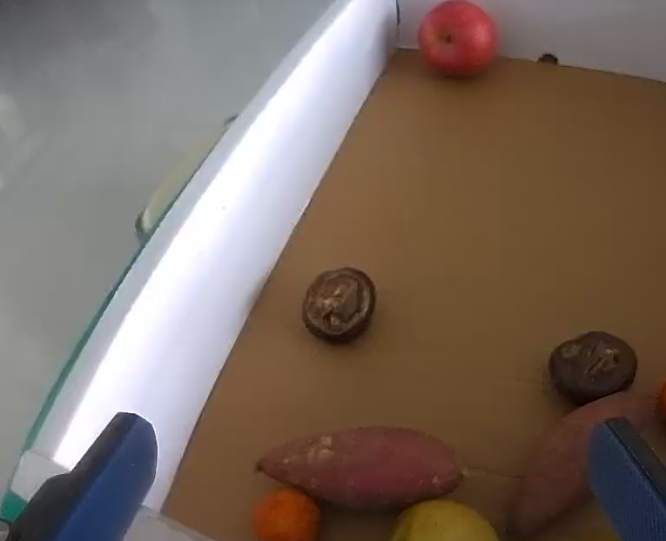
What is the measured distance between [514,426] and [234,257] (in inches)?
6.80

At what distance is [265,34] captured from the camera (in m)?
1.748

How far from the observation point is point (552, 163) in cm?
35.6

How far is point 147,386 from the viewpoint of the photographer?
0.235m

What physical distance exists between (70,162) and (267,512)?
159.2 centimetres

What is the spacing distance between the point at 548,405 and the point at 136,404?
0.663 ft

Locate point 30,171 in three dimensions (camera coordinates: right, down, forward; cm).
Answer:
(-100.2, -32.0, 155.1)

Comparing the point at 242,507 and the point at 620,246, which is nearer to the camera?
the point at 242,507

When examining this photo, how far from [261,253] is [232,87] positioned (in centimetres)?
140.2

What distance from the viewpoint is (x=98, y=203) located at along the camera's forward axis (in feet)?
4.515

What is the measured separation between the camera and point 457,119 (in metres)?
0.400

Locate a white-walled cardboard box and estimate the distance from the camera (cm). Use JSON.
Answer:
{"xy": [236, 178], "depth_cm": 27.6}

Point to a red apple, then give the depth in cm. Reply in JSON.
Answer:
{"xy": [457, 35], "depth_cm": 39.8}

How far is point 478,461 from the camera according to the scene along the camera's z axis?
24.5cm

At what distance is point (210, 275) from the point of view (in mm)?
270

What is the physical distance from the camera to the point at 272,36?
173.2 cm

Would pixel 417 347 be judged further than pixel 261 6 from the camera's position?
No

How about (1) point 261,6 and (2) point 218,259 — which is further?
(1) point 261,6

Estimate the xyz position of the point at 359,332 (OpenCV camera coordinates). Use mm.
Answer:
(15, 34, 292)
